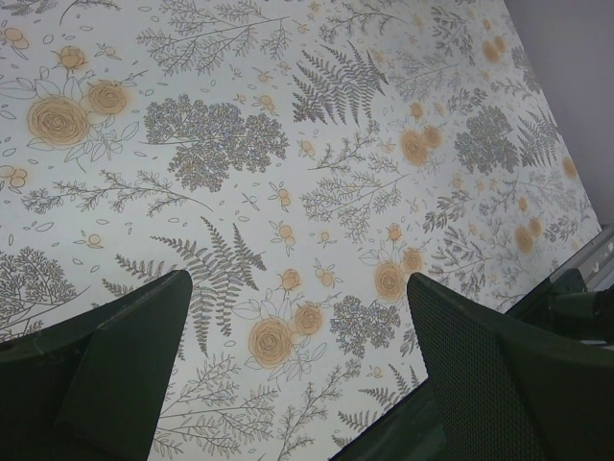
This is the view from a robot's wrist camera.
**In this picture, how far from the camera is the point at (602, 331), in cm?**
It's 45.2cm away.

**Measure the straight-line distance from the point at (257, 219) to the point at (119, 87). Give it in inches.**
6.1in or so.

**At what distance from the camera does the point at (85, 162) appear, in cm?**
I'd say 28.0cm.

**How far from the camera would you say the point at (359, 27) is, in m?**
0.457m.

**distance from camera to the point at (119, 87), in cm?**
Roughly 30.4cm.

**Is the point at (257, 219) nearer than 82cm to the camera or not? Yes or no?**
Yes.

